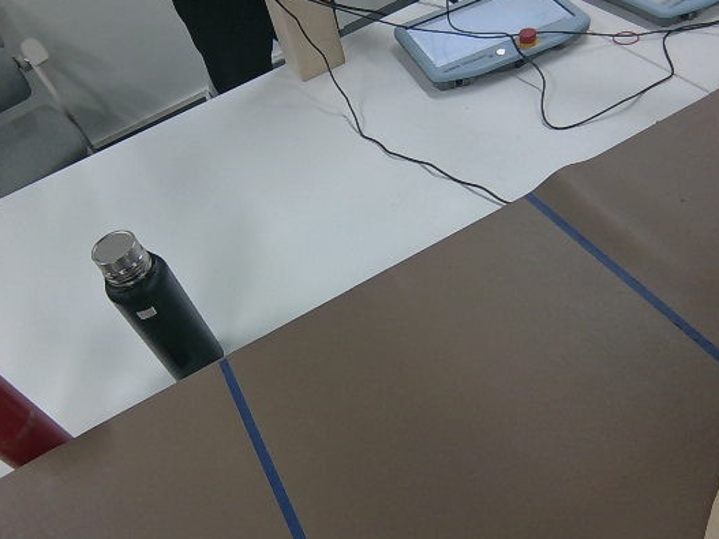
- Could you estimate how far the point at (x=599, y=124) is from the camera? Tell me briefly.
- Roughly 96.6 cm.
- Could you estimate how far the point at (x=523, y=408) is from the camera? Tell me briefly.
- Roughly 57.8 cm.
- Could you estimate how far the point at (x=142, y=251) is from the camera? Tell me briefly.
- Roughly 65.7 cm.
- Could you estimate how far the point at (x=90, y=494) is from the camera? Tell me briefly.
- Roughly 61.0 cm.
